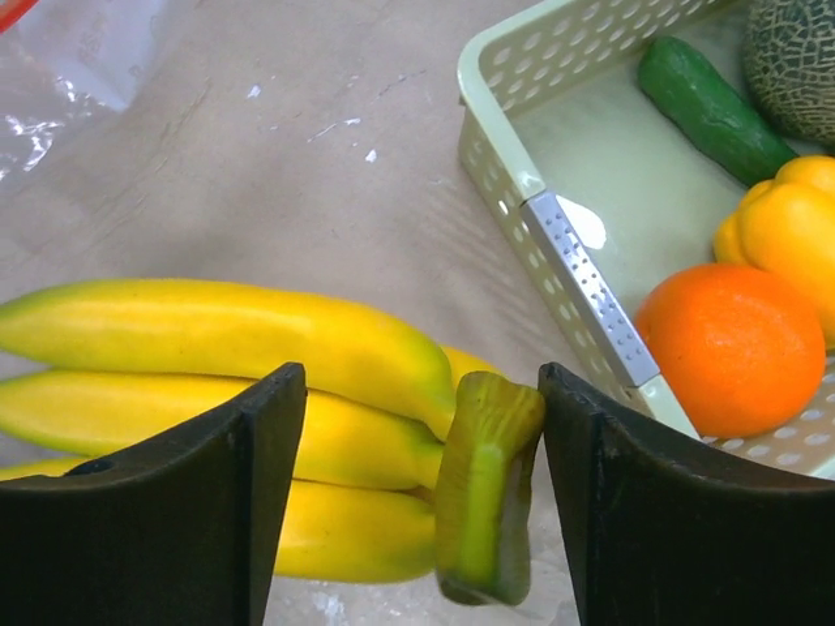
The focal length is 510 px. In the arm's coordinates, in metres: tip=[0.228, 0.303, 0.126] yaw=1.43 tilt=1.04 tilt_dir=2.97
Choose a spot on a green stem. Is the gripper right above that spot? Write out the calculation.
Green stem: pixel (485, 487)
Spot straight below the gripper: (418, 377)
Gap right in the picture ≈ 0.013 m
Gap up in the picture ≈ -0.026 m
Picture right, in the arm's axes = (cos(yaw), sin(yaw)) = (cos(1.43), sin(1.43)) = (0.140, 0.990)
Picture up, in the arm's axes = (-sin(yaw), cos(yaw)) = (-0.990, 0.140)
Move = gap right × picture right + gap up × picture up = 0.013 × (0.140, 0.990) + (-0.026) × (-0.990, 0.140) = (0.028, 0.009) m
Target = tip + move = (0.228, 0.303) + (0.028, 0.009) = (0.256, 0.312) m
Distance to move = √(0.028² + 0.009²) = 0.029 m
Lined up (within 0.02 m)? 0.029 ≥ 0.02, so no
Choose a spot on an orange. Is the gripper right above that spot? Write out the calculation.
Orange: pixel (733, 344)
Spot straight below the gripper: (418, 377)
Gap right in the picture ≈ 0.126 m
Gap up in the picture ≈ 0.014 m
Picture right, in the arm's axes = (cos(yaw), sin(yaw)) = (cos(1.43), sin(1.43)) = (0.140, 0.990)
Picture up, in the arm's axes = (-sin(yaw), cos(yaw)) = (-0.990, 0.140)
Move = gap right × picture right + gap up × picture up = 0.126 × (0.140, 0.990) + 0.014 × (-0.990, 0.140) = (0.004, 0.127) m
Target = tip + move = (0.228, 0.303) + (0.004, 0.127) = (0.232, 0.430) m
Distance to move = √(0.004² + 0.127²) = 0.127 m
Lined up (within 0.02 m)? 0.127 ≥ 0.02, so no
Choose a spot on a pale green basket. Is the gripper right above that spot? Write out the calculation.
Pale green basket: pixel (502, 146)
Spot straight below the gripper: (418, 377)
Gap right in the picture ≈ 0.031 m
Gap up in the picture ≈ 0.085 m
Picture right, in the arm's axes = (cos(yaw), sin(yaw)) = (cos(1.43), sin(1.43)) = (0.140, 0.990)
Picture up, in the arm's axes = (-sin(yaw), cos(yaw)) = (-0.990, 0.140)
Move = gap right × picture right + gap up × picture up = 0.031 × (0.140, 0.990) + 0.085 × (-0.990, 0.140) = (-0.080, 0.043) m
Target = tip + move = (0.228, 0.303) + (-0.080, 0.043) = (0.148, 0.346) m
Distance to move = √((-0.080)² + 0.043²) = 0.091 m
Lined up (within 0.02 m)? 0.091 ≥ 0.02, so no
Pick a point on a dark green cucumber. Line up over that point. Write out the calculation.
Dark green cucumber: pixel (711, 110)
Spot straight below the gripper: (418, 377)
Gap right in the picture ≈ 0.152 m
Gap up in the picture ≈ 0.139 m
Picture right, in the arm's axes = (cos(yaw), sin(yaw)) = (cos(1.43), sin(1.43)) = (0.140, 0.990)
Picture up, in the arm's axes = (-sin(yaw), cos(yaw)) = (-0.990, 0.140)
Move = gap right × picture right + gap up × picture up = 0.152 × (0.140, 0.990) + 0.139 × (-0.990, 0.140) = (-0.116, 0.170) m
Target = tip + move = (0.228, 0.303) + (-0.116, 0.170) = (0.112, 0.473) m
Distance to move = √((-0.116)² + 0.170²) = 0.206 m
Already lined up (within 0.02 m)? 0.206 ≥ 0.02, so no
